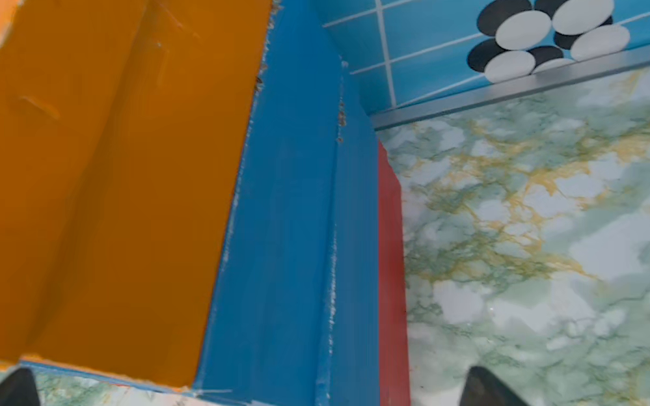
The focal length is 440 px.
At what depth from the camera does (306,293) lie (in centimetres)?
26.8

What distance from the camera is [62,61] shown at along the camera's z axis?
4.62 inches

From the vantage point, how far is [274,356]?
22.7 cm

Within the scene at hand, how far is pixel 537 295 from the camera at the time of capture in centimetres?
48.0

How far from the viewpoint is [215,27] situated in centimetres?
19.6

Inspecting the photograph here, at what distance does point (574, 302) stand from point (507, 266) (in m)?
0.058

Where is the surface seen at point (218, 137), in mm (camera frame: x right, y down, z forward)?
(-48, -28, 193)

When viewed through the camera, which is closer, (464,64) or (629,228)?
(629,228)

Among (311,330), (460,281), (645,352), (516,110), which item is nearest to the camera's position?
(311,330)

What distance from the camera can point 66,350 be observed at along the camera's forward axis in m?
0.118

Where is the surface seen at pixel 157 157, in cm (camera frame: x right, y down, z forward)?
(-6.3, -1.6, 15.6)

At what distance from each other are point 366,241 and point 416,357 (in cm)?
16.6

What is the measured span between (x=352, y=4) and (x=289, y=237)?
1.075 feet

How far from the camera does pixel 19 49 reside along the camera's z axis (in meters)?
0.104

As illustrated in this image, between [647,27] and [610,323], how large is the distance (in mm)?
307

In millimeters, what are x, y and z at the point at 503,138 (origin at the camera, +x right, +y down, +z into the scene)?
(198, -72, 549)

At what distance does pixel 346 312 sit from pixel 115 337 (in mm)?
198

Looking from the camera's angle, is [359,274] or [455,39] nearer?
[359,274]

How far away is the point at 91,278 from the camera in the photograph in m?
0.126

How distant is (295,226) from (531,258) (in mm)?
319

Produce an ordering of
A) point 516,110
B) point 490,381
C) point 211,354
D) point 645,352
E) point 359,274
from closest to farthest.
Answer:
point 490,381
point 211,354
point 359,274
point 645,352
point 516,110

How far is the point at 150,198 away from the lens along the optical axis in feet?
0.497
